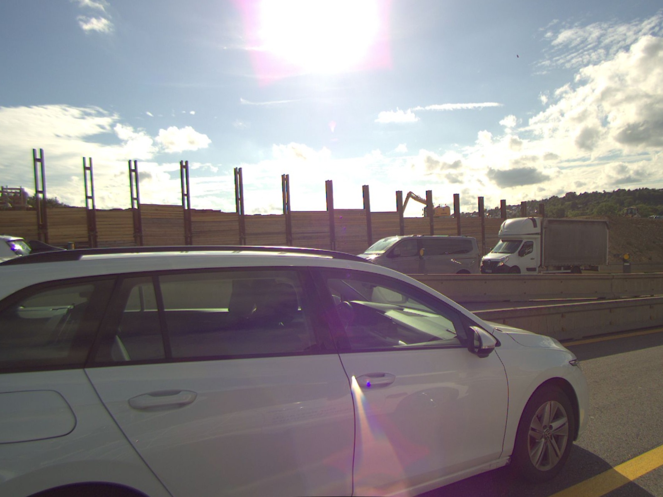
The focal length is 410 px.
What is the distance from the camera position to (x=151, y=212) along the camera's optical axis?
22.0m

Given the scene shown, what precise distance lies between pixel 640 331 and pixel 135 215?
71.0 ft

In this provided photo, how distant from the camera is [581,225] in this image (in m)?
21.9

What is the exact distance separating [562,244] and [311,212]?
14.9 m

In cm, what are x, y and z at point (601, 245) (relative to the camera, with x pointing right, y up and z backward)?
(1528, 14, -2250)

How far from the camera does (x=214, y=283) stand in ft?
6.42

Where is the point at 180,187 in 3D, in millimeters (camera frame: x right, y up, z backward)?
(-8319, 3206, -22809)

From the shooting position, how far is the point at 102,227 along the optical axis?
20921 mm

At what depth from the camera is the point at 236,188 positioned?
80.3 ft

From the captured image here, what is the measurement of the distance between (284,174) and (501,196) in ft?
71.5

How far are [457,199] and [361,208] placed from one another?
9.88m

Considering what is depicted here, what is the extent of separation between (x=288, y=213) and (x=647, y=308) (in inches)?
799

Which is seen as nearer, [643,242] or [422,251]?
[422,251]

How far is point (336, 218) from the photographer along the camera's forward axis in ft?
91.6

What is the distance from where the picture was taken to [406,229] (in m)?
31.0

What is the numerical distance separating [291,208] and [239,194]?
3.43 m

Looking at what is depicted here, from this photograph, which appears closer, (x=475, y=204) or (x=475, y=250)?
(x=475, y=250)

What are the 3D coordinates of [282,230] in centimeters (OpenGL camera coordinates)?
(-305, 105, -2578)

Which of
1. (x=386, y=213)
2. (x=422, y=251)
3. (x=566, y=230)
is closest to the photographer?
(x=422, y=251)

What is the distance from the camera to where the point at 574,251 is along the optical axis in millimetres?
21826

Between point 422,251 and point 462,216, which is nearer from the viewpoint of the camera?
point 422,251

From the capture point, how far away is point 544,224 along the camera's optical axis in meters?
21.2

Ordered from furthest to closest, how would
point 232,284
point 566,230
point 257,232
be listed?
point 257,232, point 566,230, point 232,284
